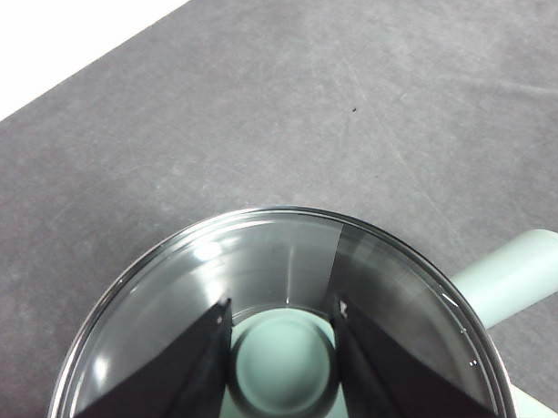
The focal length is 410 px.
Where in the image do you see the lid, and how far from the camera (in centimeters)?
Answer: (x=258, y=263), 19.3 cm
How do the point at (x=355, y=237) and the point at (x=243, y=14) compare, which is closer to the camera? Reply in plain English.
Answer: The point at (x=355, y=237) is closer to the camera.
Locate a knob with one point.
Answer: (x=283, y=370)
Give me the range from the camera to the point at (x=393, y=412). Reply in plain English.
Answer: Roughly 7.1 cm from the viewpoint.
